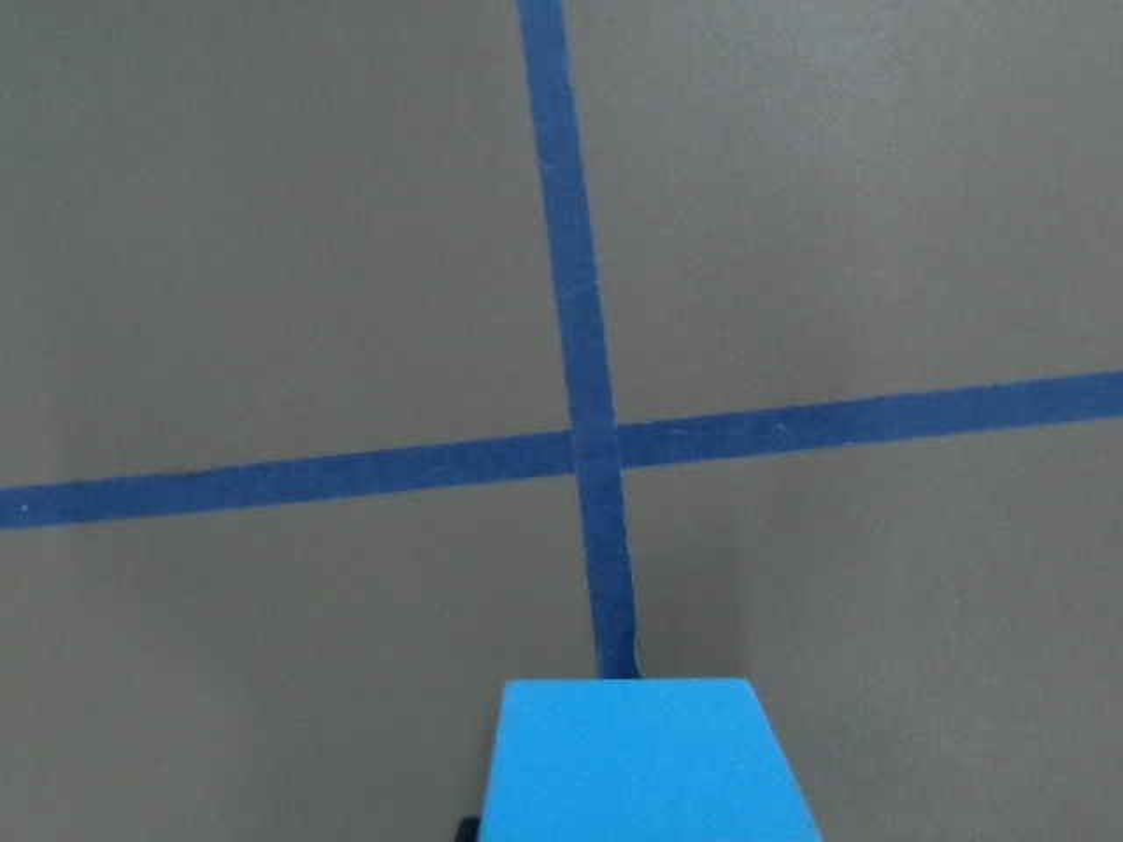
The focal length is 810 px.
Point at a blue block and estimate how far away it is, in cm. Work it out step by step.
Position in the image: (653, 758)
Edge pixels: (493, 760), (785, 760)
Size in pixels = 785 - 493 = 292 px
True size ≈ 4.4 cm
Depth = focal length * true size / size in pixels = 810 * 4.4 / 292 = 12.2 cm
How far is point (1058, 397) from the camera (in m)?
0.18
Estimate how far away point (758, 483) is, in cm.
18.2
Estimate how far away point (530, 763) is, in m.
0.12
